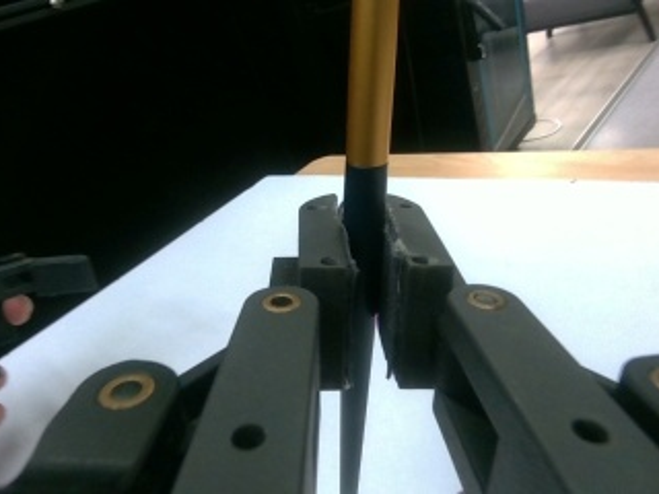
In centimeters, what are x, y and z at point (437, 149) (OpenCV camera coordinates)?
(35.8, -32.5, 149.0)

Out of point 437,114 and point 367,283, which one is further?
point 437,114

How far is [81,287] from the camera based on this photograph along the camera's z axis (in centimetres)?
29.0

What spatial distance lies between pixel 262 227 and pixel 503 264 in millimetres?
267

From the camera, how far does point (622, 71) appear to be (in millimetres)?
2351

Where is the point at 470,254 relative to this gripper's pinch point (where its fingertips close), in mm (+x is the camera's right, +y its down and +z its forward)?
(97, -1, 221)

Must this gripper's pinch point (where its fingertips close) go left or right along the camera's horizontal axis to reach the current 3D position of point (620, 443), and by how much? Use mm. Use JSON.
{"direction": "right", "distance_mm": 23}

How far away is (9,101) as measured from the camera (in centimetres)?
90.5

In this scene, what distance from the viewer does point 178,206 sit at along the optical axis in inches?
48.12

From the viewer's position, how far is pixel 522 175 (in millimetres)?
443

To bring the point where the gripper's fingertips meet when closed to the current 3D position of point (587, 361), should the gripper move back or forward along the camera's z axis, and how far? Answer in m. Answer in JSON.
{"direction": "forward", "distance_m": 0.115}

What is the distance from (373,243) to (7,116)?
1084 millimetres

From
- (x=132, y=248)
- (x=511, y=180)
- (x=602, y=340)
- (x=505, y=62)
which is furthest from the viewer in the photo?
(x=505, y=62)

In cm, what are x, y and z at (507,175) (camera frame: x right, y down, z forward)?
(17.9, -7.2, 45.2)

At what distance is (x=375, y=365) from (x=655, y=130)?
1970 millimetres

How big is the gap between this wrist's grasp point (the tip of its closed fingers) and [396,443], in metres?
0.146

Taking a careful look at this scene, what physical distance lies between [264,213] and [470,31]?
1.160 meters

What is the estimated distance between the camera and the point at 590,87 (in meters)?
2.305

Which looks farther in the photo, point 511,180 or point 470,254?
point 511,180

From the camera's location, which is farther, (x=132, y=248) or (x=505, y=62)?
(x=505, y=62)

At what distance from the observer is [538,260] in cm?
30.4

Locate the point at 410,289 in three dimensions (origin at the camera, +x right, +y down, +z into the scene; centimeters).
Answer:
(1.4, 0.7, 7.9)

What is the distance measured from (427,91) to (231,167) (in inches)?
25.47

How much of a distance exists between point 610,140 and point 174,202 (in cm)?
166.9

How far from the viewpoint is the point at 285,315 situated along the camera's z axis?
69 millimetres

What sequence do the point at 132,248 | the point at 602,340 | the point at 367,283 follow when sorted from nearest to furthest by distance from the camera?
the point at 367,283
the point at 602,340
the point at 132,248

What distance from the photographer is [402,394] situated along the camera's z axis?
24.8 centimetres
